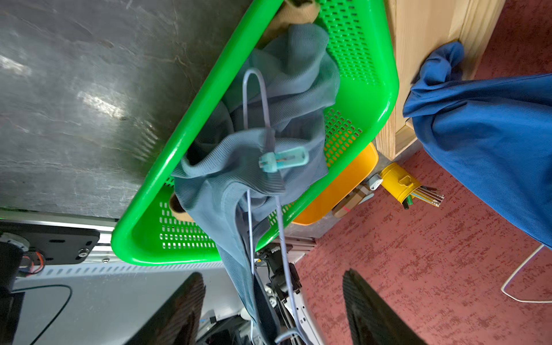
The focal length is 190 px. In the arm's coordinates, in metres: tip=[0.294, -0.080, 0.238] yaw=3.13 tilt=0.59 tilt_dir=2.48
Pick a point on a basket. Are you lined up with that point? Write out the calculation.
Basket: at (150, 240)
Spot straight below the gripper: (184, 87)
Gap right in the picture: about -0.104 m
Gap up in the picture: about -0.142 m
Picture right, in the arm's axes = (cos(yaw), sin(yaw)) = (cos(3.13), sin(3.13)) = (-1.000, 0.012)
Picture up, in the arm's axes = (-sin(yaw), cos(yaw)) = (-0.012, -1.000)
Move = gap right * picture right + gap up * picture up = -0.104 * (-1.000, 0.012) + (-0.142) * (-0.012, -1.000) = (0.106, 0.141) m
Goal = tip + move = (0.294, -0.080) + (0.106, 0.141) = (0.400, 0.061) m
Distance to move = sqrt(0.106^2 + 0.141^2) = 0.176 m
Lined up (within 0.02 m)? 0.176 >= 0.02, so no
